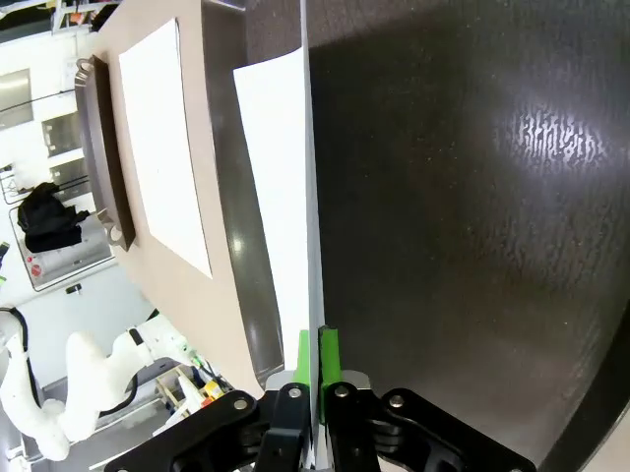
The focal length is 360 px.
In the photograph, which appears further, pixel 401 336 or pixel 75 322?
pixel 75 322

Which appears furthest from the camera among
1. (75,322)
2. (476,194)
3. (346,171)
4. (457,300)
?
(75,322)

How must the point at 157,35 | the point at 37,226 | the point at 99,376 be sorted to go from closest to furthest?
the point at 157,35 < the point at 99,376 < the point at 37,226

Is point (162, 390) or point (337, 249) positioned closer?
point (337, 249)

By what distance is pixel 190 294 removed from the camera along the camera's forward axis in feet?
1.644

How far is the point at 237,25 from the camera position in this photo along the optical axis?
0.701 feet

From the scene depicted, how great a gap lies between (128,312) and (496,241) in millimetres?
5086

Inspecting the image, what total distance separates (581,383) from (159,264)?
23.52 inches

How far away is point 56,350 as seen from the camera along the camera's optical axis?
3.675 meters

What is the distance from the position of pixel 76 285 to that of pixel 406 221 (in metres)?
4.774

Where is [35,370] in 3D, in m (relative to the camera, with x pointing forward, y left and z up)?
(3.490, 3.813, -1.667)

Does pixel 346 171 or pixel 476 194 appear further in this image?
pixel 346 171

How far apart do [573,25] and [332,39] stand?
126 millimetres

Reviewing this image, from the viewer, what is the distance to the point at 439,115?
5.85 inches

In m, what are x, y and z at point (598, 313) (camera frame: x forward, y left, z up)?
(0.119, -0.123, -0.029)

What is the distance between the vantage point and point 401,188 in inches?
7.06

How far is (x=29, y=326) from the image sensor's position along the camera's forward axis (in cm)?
336.4

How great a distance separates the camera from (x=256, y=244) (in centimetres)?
28.2

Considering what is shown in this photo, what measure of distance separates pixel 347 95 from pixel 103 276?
477.4 centimetres

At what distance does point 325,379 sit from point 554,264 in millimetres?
109

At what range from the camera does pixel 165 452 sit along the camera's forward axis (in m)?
0.077

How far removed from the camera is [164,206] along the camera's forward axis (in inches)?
17.85

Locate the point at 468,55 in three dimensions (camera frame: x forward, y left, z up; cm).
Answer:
(12.8, -6.5, 8.2)
